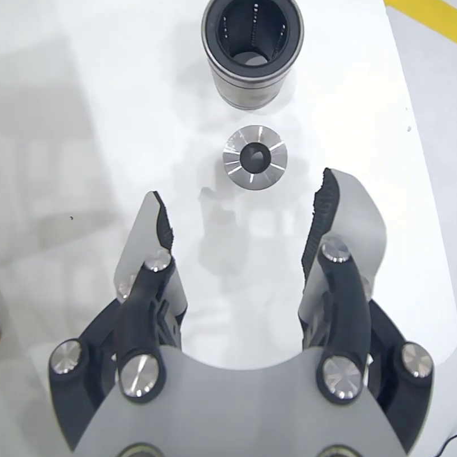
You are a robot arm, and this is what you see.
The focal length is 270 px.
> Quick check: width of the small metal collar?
The small metal collar: about 1.4 inches.
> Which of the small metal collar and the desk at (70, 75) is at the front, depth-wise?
Looks like the small metal collar.
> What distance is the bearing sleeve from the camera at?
Roughly 7.8 inches from the viewpoint.
